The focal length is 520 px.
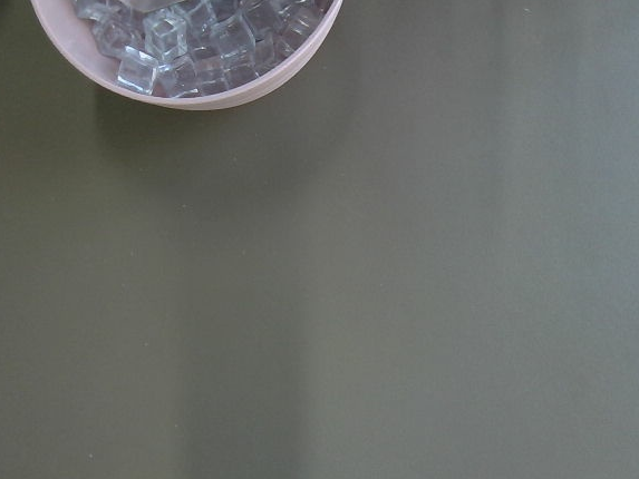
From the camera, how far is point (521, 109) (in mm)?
372

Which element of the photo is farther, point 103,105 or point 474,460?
point 103,105

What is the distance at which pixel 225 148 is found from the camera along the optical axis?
15.29 inches

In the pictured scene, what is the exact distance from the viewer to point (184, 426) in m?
0.382

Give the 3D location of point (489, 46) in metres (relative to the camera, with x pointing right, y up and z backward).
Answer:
(0.122, 0.139, -0.375)

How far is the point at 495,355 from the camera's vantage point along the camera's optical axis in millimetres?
366

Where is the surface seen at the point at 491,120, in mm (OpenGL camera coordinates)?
(123, 85, -373)

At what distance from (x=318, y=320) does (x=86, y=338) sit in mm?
179

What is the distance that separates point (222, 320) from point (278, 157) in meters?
0.129

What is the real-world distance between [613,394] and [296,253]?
243 millimetres

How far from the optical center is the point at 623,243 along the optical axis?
362 mm

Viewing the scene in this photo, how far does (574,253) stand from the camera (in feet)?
1.195

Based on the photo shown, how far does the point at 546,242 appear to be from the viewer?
1.202 ft

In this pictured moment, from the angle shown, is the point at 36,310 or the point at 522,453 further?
the point at 36,310

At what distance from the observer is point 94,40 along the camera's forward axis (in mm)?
339

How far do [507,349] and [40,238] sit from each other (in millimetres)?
360

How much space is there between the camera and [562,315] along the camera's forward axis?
14.30 inches

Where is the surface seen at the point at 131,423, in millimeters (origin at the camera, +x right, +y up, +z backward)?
(-143, -140, -386)

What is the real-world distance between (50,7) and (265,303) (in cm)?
23.7

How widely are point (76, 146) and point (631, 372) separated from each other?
43.8cm
